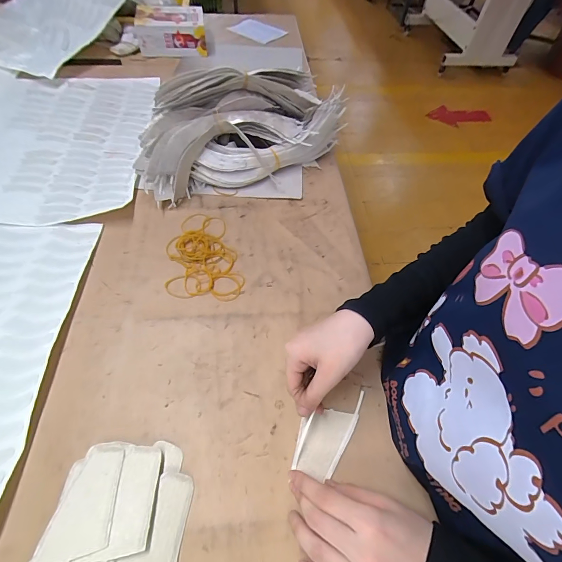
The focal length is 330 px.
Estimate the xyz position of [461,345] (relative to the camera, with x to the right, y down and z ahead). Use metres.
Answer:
(0.144, 0.051, 0.259)

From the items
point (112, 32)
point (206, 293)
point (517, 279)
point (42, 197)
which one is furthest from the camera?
point (112, 32)

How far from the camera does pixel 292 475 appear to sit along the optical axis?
30.7 centimetres

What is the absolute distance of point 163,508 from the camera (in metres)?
0.295

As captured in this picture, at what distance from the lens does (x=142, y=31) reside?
764mm

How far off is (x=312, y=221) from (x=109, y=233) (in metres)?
0.304

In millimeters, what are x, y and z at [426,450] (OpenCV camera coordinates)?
(119, 139, 267)

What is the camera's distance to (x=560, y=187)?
0.209 m

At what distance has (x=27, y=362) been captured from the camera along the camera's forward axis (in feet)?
1.181

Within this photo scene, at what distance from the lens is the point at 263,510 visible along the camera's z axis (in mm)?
305

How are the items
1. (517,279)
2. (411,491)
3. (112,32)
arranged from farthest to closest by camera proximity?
(112,32) → (411,491) → (517,279)

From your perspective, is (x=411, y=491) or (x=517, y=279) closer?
(x=517, y=279)

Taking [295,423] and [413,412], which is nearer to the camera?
[413,412]

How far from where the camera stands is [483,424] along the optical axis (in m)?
0.231

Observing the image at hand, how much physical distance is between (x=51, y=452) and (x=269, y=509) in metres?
0.218

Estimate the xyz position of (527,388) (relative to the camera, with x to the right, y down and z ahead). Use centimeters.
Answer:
(14.8, 6.5, 19.6)

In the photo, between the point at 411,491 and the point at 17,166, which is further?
the point at 17,166

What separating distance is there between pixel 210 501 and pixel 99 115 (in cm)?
69.4

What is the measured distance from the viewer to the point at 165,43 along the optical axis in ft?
2.540

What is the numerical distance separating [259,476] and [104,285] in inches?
11.92

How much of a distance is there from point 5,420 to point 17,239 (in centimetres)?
25.8

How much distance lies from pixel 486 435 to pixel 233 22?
1134mm

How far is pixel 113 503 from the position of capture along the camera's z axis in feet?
0.944
